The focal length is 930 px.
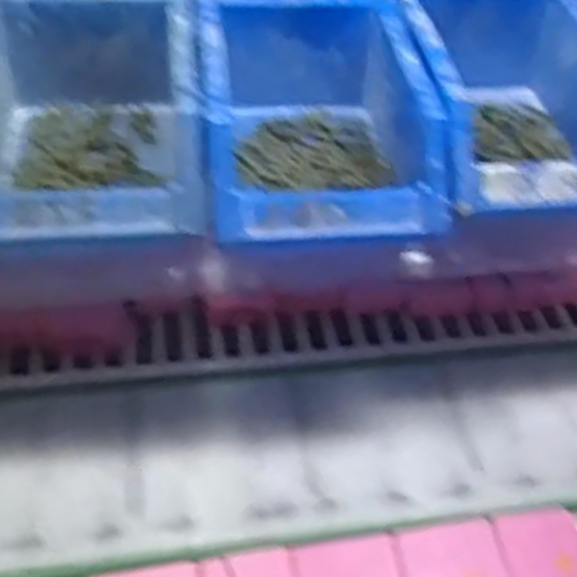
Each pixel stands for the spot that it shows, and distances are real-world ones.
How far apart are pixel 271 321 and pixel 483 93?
0.213 meters

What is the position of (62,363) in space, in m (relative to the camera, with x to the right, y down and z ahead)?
(-0.137, 0.045, 0.588)

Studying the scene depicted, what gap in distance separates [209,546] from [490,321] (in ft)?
0.814

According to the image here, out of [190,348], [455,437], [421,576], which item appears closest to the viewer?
[421,576]

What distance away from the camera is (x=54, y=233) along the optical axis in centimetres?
45.9

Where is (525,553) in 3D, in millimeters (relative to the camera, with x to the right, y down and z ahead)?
(121, 135, 468)

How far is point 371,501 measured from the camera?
508mm

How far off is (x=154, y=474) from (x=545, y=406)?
0.235 metres

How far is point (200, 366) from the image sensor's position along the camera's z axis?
1.928 feet

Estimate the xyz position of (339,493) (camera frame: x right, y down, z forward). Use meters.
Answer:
(0.029, 0.112, 0.511)

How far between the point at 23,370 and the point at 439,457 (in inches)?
10.09

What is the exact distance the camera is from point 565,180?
50.1 cm

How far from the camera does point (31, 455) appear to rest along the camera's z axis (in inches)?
20.51

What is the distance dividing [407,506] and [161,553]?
0.132 meters

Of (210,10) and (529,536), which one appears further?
(210,10)

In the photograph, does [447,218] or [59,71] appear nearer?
[447,218]

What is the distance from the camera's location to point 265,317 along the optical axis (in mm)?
618

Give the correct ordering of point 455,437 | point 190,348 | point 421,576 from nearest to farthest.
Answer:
1. point 421,576
2. point 455,437
3. point 190,348

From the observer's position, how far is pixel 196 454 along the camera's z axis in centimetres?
52.6

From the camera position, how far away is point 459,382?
1.876ft

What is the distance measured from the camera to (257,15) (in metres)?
0.578

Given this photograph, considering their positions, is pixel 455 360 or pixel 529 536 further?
pixel 455 360

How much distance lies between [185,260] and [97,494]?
0.132 metres
